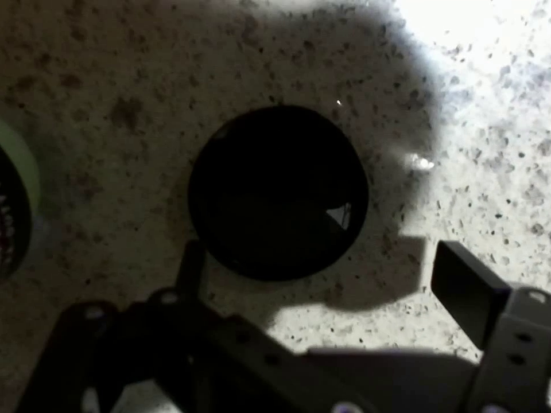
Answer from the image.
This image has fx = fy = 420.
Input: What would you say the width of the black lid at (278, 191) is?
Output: 7.6cm
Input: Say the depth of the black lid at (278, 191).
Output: 18.2cm
